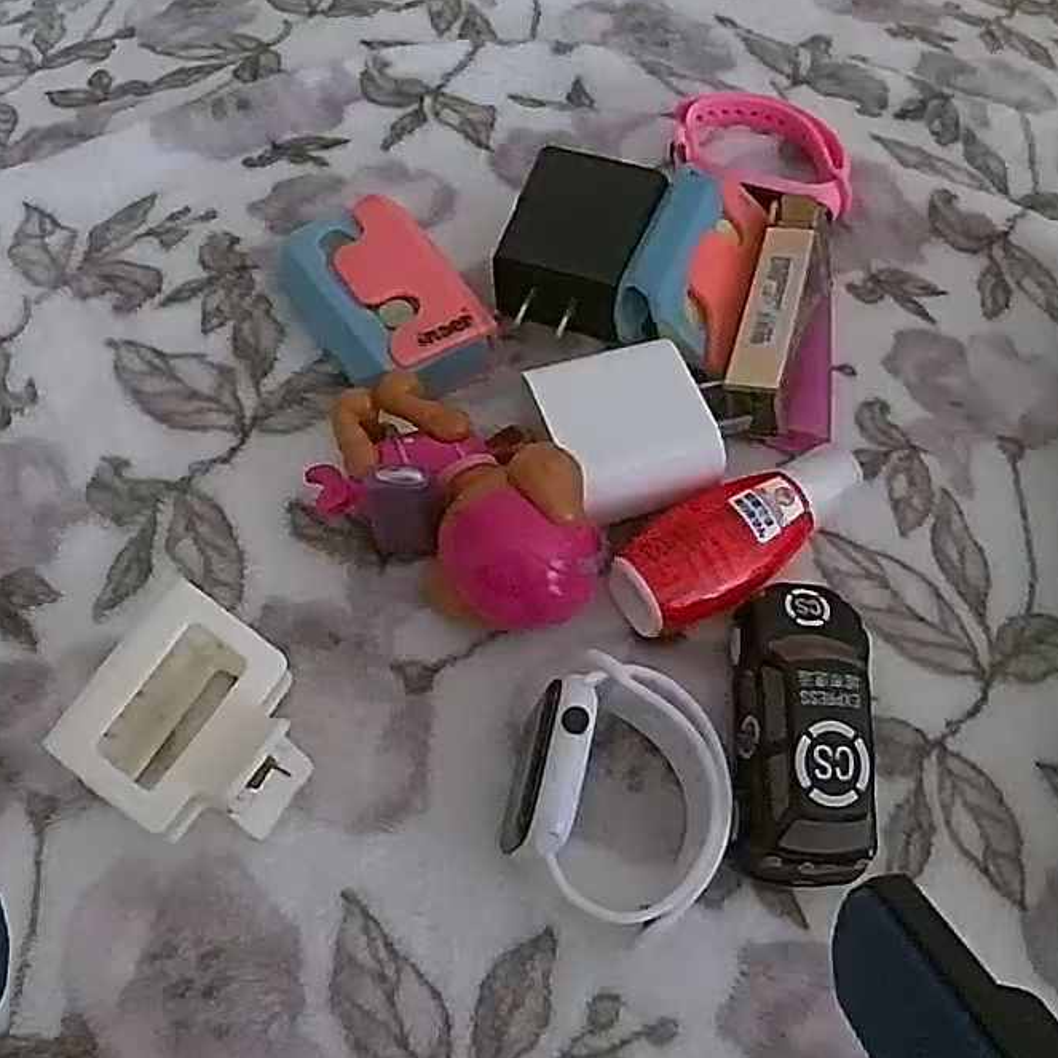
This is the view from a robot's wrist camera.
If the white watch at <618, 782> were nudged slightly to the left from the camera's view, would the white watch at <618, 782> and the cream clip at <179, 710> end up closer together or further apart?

closer together

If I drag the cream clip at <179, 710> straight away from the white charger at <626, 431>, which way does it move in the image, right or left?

left

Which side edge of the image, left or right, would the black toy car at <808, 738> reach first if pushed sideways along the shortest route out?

right

